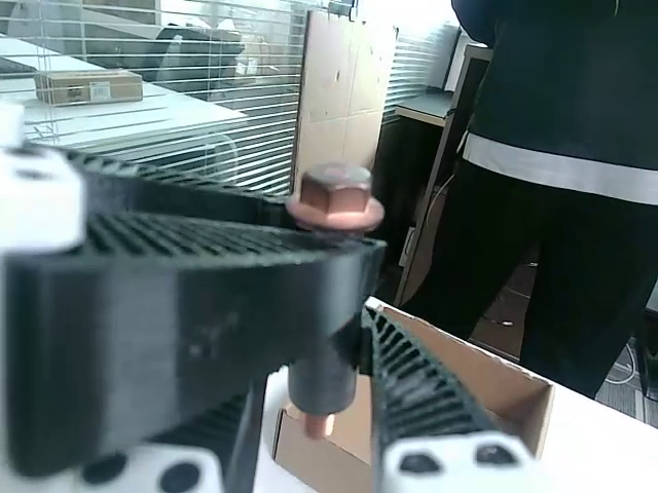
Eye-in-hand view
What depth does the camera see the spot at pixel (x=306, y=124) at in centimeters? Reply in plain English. Around 108.7 cm.
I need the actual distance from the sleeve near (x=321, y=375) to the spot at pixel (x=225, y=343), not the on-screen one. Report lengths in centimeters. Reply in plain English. About 7.2 cm, straight-line.
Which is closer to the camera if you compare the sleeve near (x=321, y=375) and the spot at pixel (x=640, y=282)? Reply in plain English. The sleeve near (x=321, y=375) is closer to the camera.
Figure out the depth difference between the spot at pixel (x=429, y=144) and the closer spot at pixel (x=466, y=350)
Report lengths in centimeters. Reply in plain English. by 140.3 cm
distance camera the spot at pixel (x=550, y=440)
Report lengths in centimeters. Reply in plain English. It's about 37.4 cm away.
